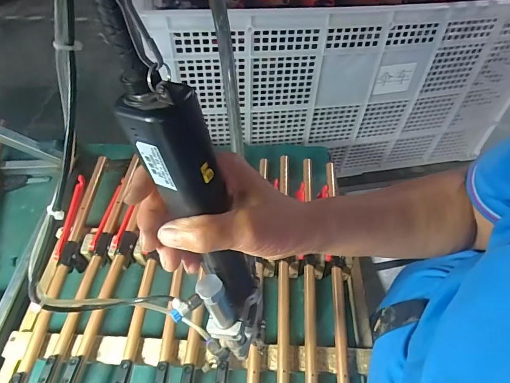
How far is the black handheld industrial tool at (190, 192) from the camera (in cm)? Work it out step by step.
Edges: (160, 80), (237, 357)
Real size across the line of sight ≈ 19.9 cm
Apparent size = sqrt((237 - 160)^2 + (357 - 80)^2) = 288 px
Focal length ≈ 360 px
Distance = focal length * real size / apparent size = 360 * 19.9 / 288 = 24.9 cm
